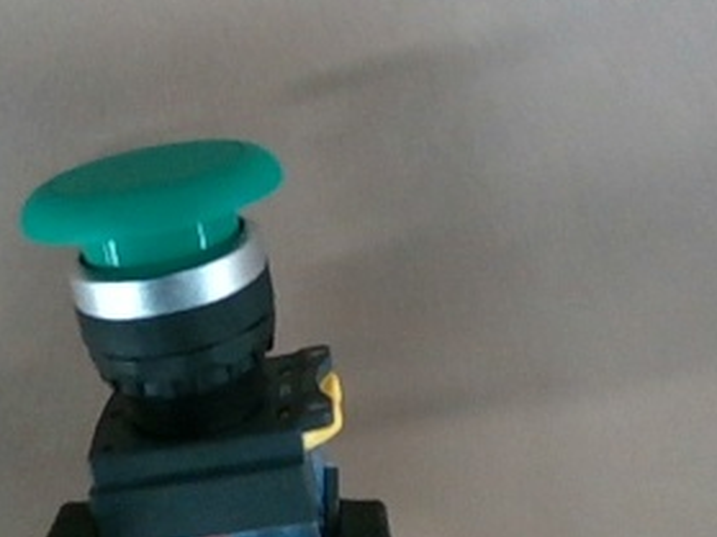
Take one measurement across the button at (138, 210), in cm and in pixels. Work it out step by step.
True span: about 3.6 cm
Edges: (21, 230), (275, 188)
Span in the image = sqrt((275 - 21)^2 + (230 - 188)^2) = 257 px
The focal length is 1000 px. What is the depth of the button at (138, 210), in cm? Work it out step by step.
Depth = focal length * true span / span in the image = 1000 * 3.6 / 257 = 14.0 cm
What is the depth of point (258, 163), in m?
0.144
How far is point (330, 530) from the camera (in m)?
0.147
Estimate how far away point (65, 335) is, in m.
0.210
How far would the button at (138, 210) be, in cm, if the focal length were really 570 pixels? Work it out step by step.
Depth = focal length * true span / span in the image = 570 * 3.6 / 257 = 8.0 cm
